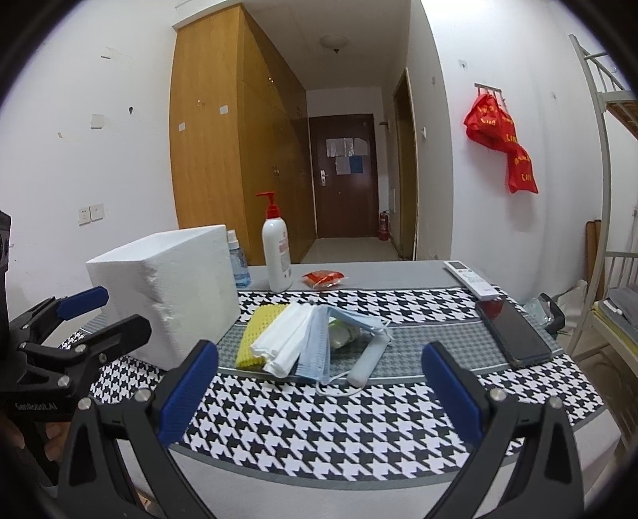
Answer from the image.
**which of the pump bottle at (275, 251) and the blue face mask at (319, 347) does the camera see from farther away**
pump bottle

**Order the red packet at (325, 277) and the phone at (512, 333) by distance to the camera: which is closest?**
phone

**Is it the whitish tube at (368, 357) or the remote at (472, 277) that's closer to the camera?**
whitish tube

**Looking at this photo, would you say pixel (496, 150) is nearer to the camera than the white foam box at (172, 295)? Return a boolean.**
false

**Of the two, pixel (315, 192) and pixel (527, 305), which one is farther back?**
pixel (315, 192)

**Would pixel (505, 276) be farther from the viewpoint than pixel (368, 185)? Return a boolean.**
false

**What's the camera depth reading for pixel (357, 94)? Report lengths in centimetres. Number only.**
314.5

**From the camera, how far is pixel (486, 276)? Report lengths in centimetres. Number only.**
128.5

